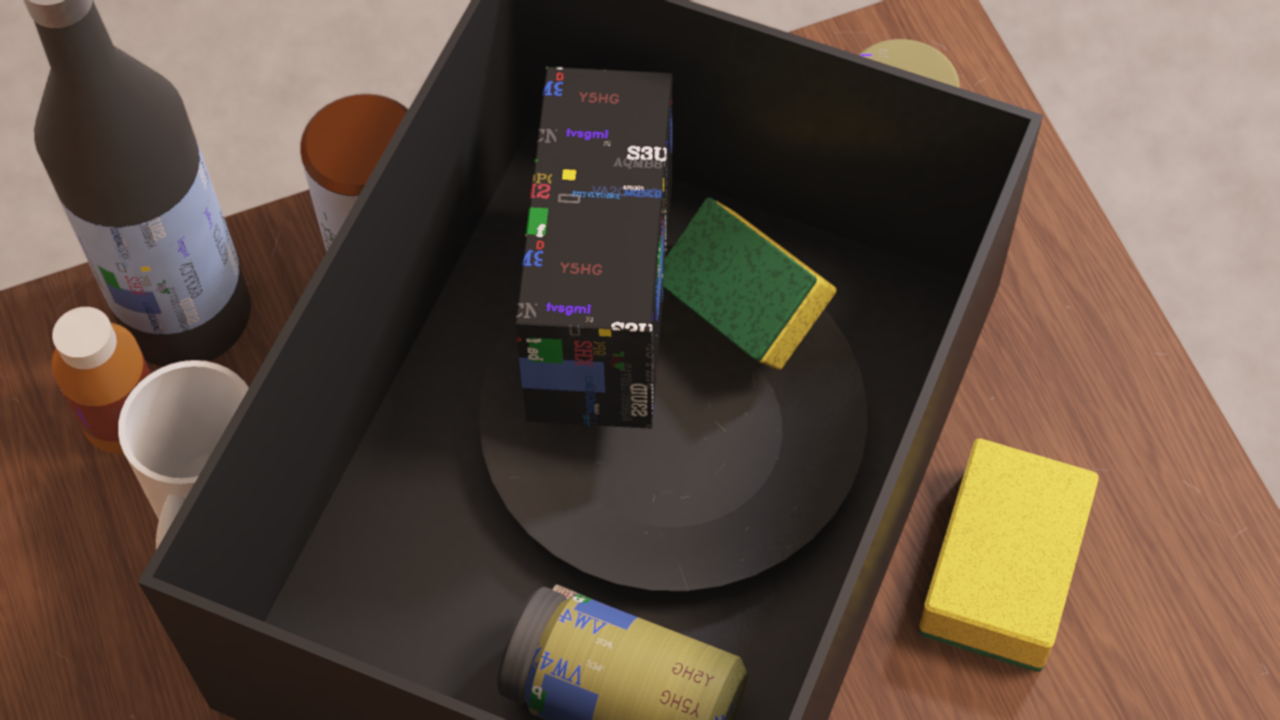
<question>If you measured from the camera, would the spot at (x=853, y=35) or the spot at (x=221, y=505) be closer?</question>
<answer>It looks like the spot at (x=221, y=505) is nearer.</answer>
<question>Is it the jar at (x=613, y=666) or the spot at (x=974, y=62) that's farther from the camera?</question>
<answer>the spot at (x=974, y=62)</answer>
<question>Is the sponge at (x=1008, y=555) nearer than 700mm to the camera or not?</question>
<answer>No</answer>
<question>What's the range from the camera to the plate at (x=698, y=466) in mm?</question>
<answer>Estimated at 1172mm.</answer>
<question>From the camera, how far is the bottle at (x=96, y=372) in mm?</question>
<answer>It's roughly 1123mm from the lens.</answer>
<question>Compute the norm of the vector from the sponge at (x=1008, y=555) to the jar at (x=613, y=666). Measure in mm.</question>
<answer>Best guess: 217mm.</answer>
